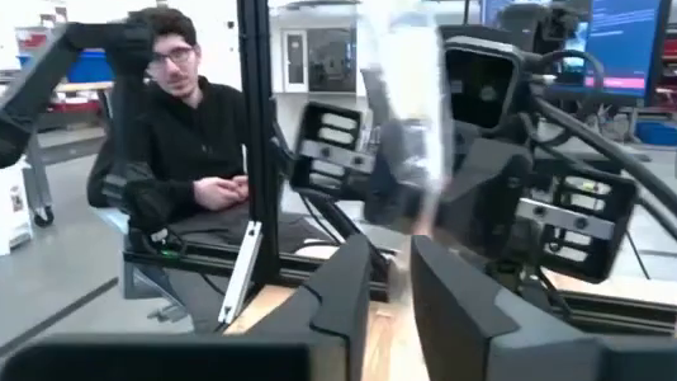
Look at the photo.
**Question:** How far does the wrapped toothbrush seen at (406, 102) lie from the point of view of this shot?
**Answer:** 14.0 centimetres.

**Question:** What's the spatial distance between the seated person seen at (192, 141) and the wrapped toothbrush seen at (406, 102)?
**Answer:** 133.0 centimetres.

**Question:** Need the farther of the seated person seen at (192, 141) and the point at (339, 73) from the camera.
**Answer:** The point at (339, 73).

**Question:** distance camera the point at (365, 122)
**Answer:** 23.8 centimetres.

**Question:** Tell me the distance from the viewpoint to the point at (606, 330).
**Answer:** 53.0 centimetres.

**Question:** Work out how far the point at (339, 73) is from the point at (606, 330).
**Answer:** 407.9 centimetres.

